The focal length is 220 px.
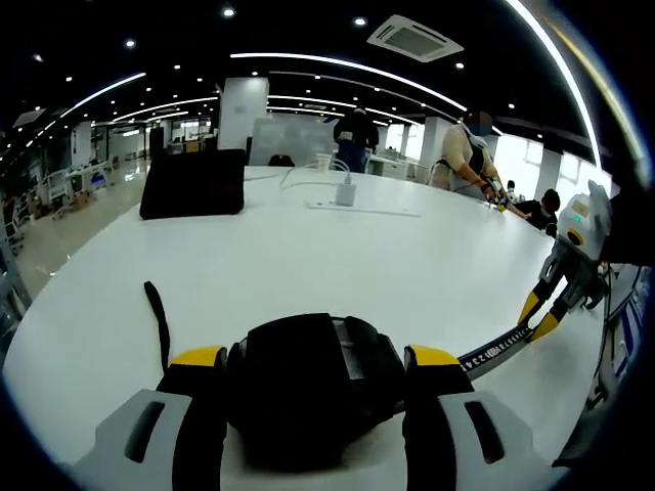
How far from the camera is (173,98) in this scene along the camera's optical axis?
364.0 cm

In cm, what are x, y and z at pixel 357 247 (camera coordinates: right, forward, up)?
(5.5, 33.9, 0.4)

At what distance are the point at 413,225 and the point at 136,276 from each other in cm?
53.1

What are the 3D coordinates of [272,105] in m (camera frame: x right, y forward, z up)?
(-1.434, 5.119, 4.128)

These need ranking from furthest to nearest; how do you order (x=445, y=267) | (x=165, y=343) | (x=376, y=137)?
(x=376, y=137) → (x=445, y=267) → (x=165, y=343)

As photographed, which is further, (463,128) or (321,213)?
(463,128)

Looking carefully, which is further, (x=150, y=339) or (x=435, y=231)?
(x=435, y=231)

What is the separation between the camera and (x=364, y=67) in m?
2.964

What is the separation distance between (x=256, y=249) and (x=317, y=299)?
12.4cm

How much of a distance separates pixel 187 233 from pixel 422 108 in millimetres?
6677

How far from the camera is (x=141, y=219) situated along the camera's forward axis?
1.105 ft

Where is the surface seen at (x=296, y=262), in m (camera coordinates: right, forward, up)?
(-0.034, 0.279, -0.016)

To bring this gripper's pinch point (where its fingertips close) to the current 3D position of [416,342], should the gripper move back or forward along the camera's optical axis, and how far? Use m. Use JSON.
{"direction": "forward", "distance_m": 0.065}

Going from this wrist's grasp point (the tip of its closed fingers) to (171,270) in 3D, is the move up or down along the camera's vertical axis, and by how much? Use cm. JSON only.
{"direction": "up", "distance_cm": 3.3}

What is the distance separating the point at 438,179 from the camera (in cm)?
132.8

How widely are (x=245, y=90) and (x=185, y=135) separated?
82.98 inches

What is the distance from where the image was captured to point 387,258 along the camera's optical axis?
1.042ft

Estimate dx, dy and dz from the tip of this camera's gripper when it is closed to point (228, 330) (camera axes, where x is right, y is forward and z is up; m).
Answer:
(-0.085, 0.051, -0.012)

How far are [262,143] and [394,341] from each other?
1.167m

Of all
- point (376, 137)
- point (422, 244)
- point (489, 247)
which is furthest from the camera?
point (376, 137)

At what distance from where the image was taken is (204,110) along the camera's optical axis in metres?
4.358

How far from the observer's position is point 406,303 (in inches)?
9.09

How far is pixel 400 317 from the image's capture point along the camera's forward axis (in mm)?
210

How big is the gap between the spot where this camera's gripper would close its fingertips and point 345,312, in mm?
97

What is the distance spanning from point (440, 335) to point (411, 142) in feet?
21.710

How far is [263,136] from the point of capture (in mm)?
1048

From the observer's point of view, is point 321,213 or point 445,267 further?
point 321,213
